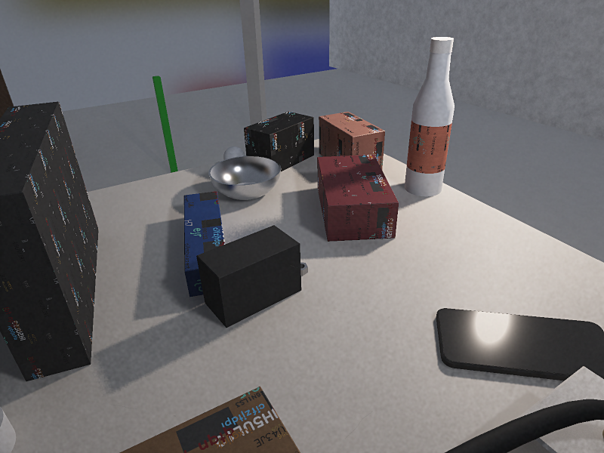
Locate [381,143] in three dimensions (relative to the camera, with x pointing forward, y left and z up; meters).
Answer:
(0.767, -0.138, 0.143)

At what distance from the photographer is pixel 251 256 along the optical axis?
461mm

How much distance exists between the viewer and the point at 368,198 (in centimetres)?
58.7

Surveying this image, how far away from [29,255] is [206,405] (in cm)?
19.2

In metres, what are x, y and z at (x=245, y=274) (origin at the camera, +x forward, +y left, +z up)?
(0.451, 0.057, -0.049)

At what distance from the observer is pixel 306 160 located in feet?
2.779

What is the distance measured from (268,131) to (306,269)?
1.038ft

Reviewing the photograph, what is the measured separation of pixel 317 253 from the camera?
580 millimetres

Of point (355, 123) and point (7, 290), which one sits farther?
point (355, 123)

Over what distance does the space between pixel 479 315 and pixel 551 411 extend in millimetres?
234

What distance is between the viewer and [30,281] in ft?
1.203

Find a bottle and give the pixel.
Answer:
(431, 124)

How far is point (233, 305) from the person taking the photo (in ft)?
1.503

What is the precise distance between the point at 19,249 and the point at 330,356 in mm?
285

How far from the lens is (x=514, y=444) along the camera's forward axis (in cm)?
21.3

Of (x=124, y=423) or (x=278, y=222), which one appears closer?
(x=124, y=423)

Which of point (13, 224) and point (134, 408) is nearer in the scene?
point (13, 224)

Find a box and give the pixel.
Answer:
[250,274]

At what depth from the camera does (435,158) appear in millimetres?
675
